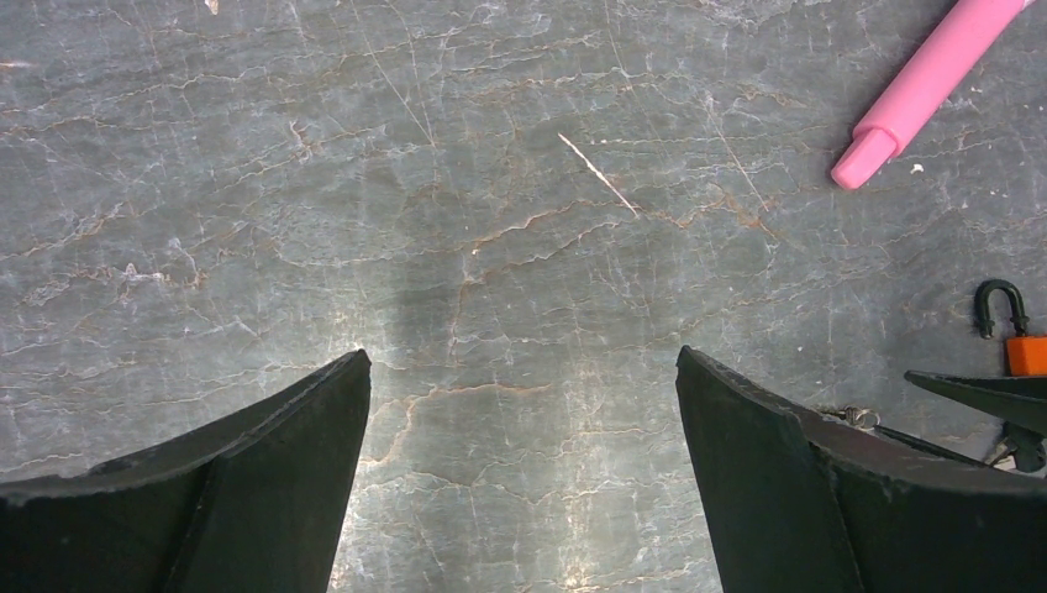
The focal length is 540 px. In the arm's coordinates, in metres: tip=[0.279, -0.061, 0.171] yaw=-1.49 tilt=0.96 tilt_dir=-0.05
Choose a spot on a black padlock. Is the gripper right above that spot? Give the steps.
Black padlock: pixel (1019, 305)
Where the gripper would land: (478, 348)
Error right in the image ≈ 0.380 m
Error up in the image ≈ 0.025 m
Image right, in the arm's axes = (cos(yaw), sin(yaw)) = (cos(-1.49), sin(-1.49)) = (0.081, -0.997)
Image up, in the arm's axes = (-sin(yaw), cos(yaw)) = (0.997, 0.081)
Move = error right × image right + error up × image up = 0.380 × (0.081, -0.997) + 0.025 × (0.997, 0.081) = (0.056, -0.377) m
New position = tip + move = (0.279, -0.061) + (0.056, -0.377) = (0.335, -0.438) m
Distance to move = √(0.056² + (-0.377)²) = 0.381 m
Lined up (within 0.02 m)? 0.381 ≥ 0.02, so no
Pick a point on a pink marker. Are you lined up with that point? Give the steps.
Pink marker: pixel (926, 80)
Where the gripper would land: (478, 348)
Error right in the image ≈ 0.278 m
Error up in the image ≈ 0.166 m
Image right, in the arm's axes = (cos(yaw), sin(yaw)) = (cos(-1.49), sin(-1.49)) = (0.081, -0.997)
Image up, in the arm's axes = (-sin(yaw), cos(yaw)) = (0.997, 0.081)
Move = error right × image right + error up × image up = 0.278 × (0.081, -0.997) + 0.166 × (0.997, 0.081) = (0.188, -0.264) m
New position = tip + move = (0.279, -0.061) + (0.188, -0.264) = (0.467, -0.325) m
Distance to move = √(0.188² + (-0.264)²) = 0.324 m
Lined up (within 0.02 m)? 0.324 ≥ 0.02, so no
